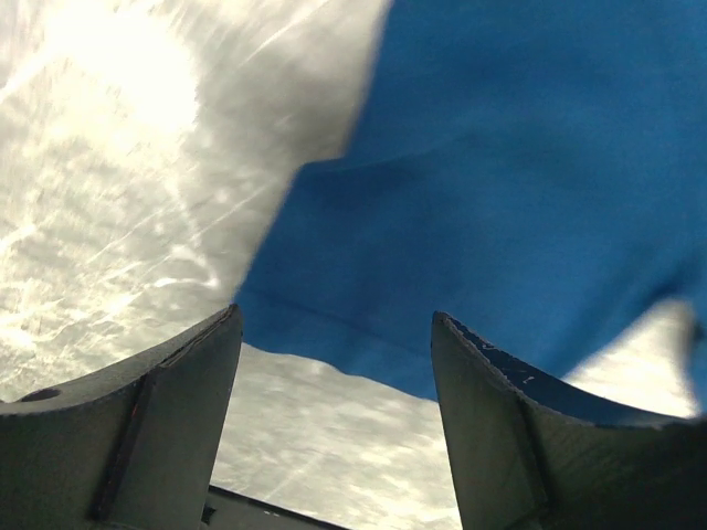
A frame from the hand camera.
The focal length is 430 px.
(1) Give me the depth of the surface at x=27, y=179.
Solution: 14.5 cm
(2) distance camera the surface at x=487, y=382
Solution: 8.8 cm
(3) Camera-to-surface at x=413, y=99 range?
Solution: 14.5 cm
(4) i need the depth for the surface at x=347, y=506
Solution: 26.6 cm
